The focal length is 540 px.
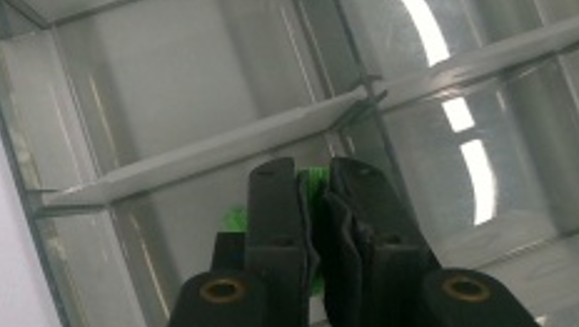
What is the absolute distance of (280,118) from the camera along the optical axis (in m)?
0.099

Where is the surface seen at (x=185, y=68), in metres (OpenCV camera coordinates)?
(-0.027, -0.025, 0.139)

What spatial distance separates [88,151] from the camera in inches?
5.37

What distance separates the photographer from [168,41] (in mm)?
139

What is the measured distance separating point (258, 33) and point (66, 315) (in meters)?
0.084

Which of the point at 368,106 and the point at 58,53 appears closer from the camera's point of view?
the point at 368,106

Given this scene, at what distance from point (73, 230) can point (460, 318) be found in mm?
104

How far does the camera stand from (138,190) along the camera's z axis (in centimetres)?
12.9

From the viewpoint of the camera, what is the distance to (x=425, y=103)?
0.144 m

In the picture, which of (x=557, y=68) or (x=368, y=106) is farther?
(x=557, y=68)

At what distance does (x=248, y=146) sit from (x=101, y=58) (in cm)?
5.0

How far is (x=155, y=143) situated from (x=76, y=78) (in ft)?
0.087

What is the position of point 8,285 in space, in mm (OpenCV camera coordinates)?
(-71, 31, 133)

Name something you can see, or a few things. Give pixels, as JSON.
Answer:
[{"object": "clear grey compartment box", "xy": [150, 66]}]

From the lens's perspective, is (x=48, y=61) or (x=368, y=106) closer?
(x=368, y=106)

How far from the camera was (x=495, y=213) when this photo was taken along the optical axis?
144mm

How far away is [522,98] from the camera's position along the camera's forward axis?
146 mm

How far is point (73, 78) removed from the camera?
0.137 m
